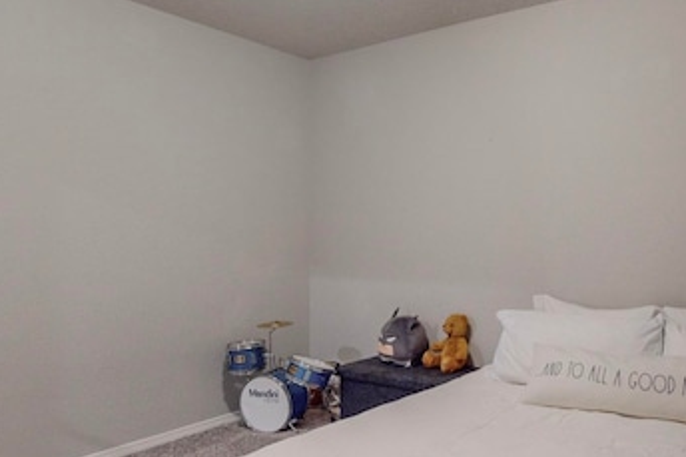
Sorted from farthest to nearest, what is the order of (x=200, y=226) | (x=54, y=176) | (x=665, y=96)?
(x=200, y=226)
(x=54, y=176)
(x=665, y=96)

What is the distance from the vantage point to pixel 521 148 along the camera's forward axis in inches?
121

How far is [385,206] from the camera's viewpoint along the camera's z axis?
3.71m

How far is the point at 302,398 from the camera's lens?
3.38m

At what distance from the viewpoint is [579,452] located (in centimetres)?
166

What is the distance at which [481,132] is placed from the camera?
3241 mm

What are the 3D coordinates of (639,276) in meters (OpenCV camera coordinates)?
(1.44, 0.23, 2.65)

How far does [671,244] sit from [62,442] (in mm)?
3053

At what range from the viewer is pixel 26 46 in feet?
9.70

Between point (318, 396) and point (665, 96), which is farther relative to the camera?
point (318, 396)

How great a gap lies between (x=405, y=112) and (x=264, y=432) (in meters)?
2.05

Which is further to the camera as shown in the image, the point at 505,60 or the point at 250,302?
the point at 250,302

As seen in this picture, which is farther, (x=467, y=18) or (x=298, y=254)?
(x=298, y=254)

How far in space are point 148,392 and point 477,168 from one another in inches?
85.9

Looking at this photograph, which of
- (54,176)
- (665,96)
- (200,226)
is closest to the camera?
(665,96)

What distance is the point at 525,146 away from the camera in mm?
3055

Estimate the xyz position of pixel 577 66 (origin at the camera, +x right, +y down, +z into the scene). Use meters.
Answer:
(1.22, -0.83, 2.86)

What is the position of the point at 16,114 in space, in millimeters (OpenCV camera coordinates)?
(-1443, -515, 2926)

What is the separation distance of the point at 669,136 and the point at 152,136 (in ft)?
8.79

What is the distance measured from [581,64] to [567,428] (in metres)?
1.86

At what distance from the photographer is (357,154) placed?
388 centimetres

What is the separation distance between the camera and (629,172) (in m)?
2.68

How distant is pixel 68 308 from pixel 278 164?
1513 millimetres
